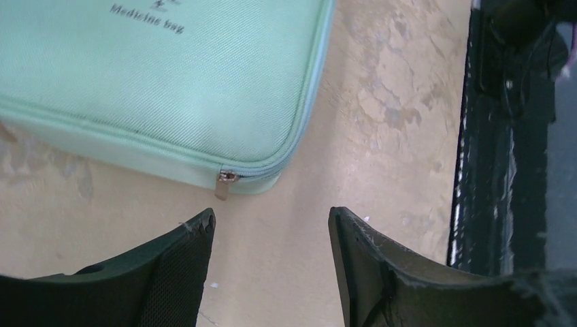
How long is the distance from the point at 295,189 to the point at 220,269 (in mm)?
106

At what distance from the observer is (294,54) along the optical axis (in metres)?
0.23

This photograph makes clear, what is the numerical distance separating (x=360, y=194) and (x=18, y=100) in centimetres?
29.3

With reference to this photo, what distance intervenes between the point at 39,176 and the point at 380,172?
33.7 centimetres

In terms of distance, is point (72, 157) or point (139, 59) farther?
point (72, 157)

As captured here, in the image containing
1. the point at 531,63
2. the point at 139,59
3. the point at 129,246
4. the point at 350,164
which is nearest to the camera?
the point at 139,59

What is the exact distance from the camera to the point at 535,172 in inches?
13.72

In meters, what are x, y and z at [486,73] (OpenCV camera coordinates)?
(0.249, -0.118, 0.371)

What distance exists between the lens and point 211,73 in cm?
20.9

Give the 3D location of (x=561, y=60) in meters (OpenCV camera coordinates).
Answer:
(0.367, -0.145, 0.395)

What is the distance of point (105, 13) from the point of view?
0.683ft

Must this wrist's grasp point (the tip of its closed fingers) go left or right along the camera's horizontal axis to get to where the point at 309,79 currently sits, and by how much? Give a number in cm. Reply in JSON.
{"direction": "right", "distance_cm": 2.1}

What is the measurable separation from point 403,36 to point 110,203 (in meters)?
0.39

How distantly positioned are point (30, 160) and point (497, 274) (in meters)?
0.48

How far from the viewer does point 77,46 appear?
201 mm

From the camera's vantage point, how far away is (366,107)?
340 millimetres

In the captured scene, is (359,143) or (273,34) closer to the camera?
(273,34)

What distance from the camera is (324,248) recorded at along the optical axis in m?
0.29

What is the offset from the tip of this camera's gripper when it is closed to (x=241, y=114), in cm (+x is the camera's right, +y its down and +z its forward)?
(-2.9, -6.1, 5.9)

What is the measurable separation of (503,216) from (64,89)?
43.3 cm

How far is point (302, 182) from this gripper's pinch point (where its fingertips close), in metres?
0.16

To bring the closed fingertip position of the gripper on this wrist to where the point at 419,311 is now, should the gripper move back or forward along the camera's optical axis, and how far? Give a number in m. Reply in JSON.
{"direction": "back", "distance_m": 0.090}

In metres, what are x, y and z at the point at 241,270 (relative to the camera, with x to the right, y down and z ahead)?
(-0.049, 0.099, 0.278)

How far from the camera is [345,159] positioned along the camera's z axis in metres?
0.32

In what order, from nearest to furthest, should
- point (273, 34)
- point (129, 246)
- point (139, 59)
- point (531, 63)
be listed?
1. point (139, 59)
2. point (273, 34)
3. point (129, 246)
4. point (531, 63)

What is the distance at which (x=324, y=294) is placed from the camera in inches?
11.23

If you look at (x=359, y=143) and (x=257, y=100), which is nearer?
(x=257, y=100)
